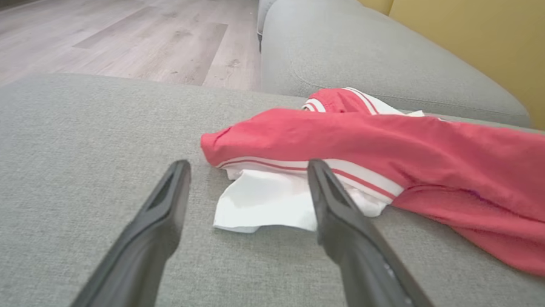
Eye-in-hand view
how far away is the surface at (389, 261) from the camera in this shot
roughly 70 mm
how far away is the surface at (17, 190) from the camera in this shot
roughly 207 mm
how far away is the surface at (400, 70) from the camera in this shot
roughly 662 mm
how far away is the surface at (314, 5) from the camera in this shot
roughly 1176 mm
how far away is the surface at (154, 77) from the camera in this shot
roughly 1253 mm
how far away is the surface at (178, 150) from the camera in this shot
roughly 271 mm
